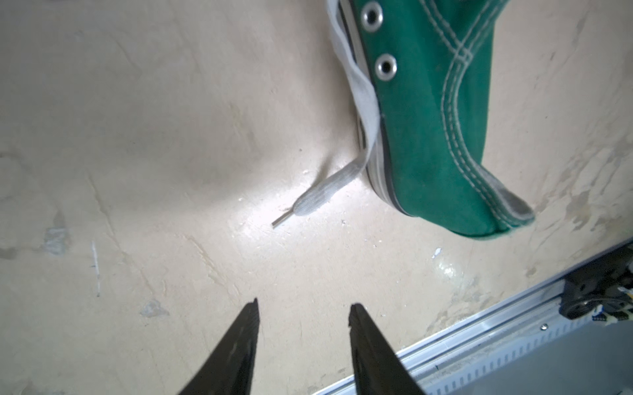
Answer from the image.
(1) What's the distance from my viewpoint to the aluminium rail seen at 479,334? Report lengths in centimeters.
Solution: 25.9 centimeters
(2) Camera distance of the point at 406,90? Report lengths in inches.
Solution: 3.5 inches
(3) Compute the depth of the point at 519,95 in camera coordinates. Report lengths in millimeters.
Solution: 152 millimeters
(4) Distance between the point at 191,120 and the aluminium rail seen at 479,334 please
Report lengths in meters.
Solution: 0.358 meters
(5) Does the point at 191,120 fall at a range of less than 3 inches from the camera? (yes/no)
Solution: no
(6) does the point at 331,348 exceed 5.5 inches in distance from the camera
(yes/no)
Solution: yes
